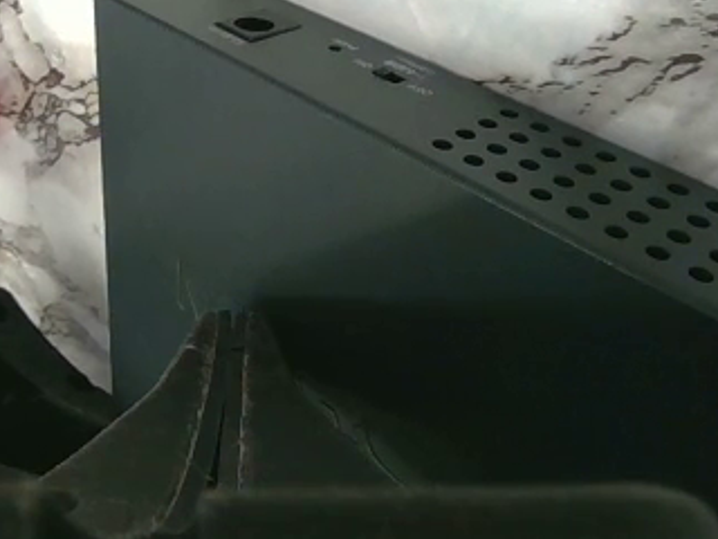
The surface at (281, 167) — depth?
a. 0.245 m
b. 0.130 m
b. 0.130 m
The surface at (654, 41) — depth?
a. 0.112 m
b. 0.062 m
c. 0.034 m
a. 0.112 m
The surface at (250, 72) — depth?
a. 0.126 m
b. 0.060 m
a. 0.126 m
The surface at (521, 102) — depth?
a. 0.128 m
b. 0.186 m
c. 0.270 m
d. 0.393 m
a. 0.128 m
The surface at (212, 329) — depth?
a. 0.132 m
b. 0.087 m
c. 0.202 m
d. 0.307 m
a. 0.132 m
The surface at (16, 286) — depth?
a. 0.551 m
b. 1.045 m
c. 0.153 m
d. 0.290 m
d. 0.290 m
